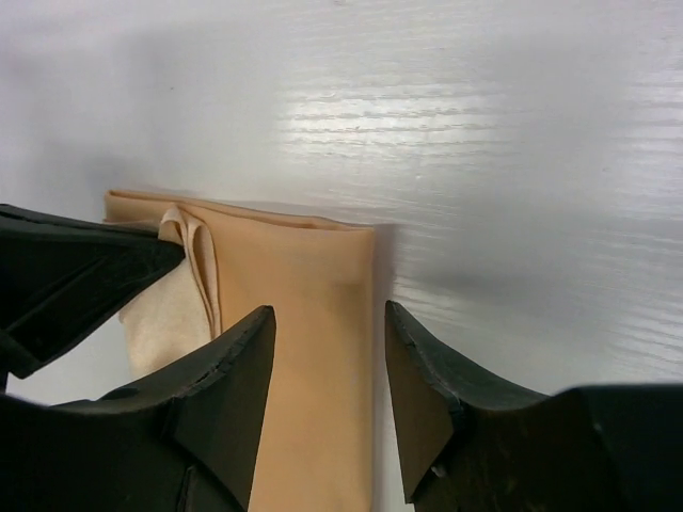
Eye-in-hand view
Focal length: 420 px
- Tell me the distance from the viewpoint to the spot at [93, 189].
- About 25.6cm
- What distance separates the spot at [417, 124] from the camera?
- About 15.5cm
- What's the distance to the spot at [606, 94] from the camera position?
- About 12.6cm
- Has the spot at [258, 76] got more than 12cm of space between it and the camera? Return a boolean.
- True
